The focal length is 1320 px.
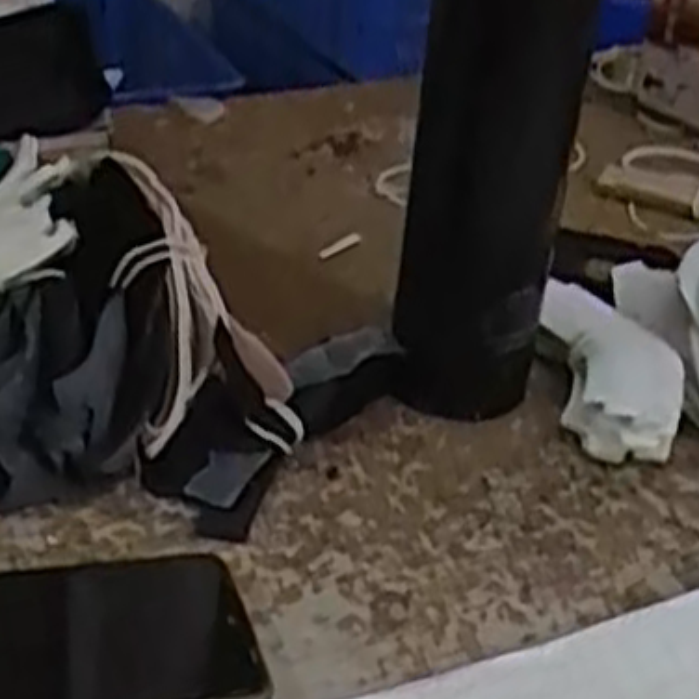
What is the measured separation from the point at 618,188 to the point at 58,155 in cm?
38.7

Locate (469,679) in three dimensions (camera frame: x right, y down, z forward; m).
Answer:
(0.040, 0.110, 0.437)

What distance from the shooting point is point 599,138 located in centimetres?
91.3

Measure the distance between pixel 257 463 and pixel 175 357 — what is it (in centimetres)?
5.5

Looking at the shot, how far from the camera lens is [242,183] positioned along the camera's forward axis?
82.9 cm

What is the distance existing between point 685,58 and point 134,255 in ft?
1.686

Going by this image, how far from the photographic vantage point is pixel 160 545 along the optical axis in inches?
19.25

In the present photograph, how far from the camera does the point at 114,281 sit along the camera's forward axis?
20.97 inches

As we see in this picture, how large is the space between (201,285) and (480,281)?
11.9cm

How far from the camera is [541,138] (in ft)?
1.772

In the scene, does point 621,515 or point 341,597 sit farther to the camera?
point 621,515

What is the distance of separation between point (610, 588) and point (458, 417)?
123 mm

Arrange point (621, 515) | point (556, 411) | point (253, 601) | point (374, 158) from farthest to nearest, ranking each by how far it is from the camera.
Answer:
point (374, 158)
point (556, 411)
point (621, 515)
point (253, 601)

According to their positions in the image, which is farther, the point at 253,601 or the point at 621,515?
the point at 621,515

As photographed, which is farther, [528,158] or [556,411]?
[556,411]

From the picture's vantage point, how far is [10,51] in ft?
1.957

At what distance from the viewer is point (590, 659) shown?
1.468ft

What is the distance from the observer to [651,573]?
1.668 ft

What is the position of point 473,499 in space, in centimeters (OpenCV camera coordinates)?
(5.1, 6.1, 54.1)

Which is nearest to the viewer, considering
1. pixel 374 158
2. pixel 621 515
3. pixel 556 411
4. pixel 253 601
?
pixel 253 601

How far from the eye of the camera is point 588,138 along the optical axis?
35.43 inches

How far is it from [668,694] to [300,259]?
0.358 meters

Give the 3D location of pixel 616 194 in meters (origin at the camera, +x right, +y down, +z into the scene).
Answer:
(0.163, -0.094, 0.826)
